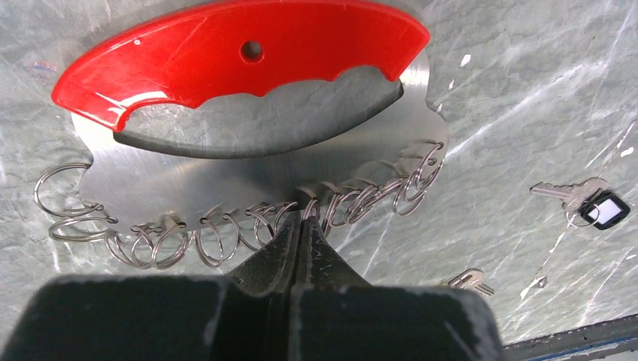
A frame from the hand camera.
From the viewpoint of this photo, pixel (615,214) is 211 mm away.
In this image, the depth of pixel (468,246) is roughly 206 mm.
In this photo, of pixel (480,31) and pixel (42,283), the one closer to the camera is pixel (480,31).
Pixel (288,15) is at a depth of 95 mm.
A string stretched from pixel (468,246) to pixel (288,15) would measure 177 mm.
